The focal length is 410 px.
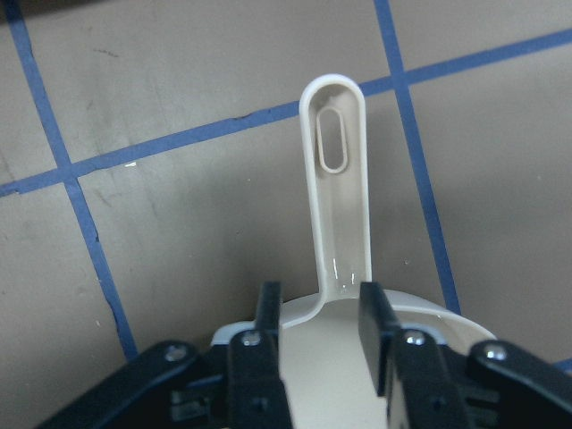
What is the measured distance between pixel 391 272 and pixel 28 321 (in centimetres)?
26.3

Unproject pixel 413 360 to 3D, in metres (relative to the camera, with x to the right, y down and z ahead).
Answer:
(0.029, 0.035, 0.098)

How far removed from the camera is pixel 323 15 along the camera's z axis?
28.1 centimetres

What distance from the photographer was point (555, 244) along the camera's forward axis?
0.971 ft

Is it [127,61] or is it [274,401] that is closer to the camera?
[274,401]

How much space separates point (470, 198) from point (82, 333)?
0.292 meters

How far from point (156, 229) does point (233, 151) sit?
0.077 meters

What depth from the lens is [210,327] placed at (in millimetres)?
296

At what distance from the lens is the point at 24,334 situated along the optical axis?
29.6 centimetres

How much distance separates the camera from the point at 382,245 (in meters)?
0.294

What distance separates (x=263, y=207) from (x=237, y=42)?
11.4 centimetres

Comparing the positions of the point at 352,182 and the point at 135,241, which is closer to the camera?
the point at 352,182

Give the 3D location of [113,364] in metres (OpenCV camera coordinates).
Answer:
(-0.127, 0.109, 0.297)

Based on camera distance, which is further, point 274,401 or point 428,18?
point 428,18

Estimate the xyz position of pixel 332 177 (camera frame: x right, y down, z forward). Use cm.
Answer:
(2.3, -1.9, 21.8)

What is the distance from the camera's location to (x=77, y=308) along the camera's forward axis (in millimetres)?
294

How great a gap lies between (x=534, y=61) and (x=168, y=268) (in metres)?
0.295

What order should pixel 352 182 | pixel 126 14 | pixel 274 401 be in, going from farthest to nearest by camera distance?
pixel 126 14
pixel 352 182
pixel 274 401

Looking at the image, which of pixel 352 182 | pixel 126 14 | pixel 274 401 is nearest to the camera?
pixel 274 401

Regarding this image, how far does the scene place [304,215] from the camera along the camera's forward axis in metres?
0.292

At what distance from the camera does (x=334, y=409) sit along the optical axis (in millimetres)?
298

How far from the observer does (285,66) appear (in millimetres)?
283

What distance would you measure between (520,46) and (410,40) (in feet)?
0.256
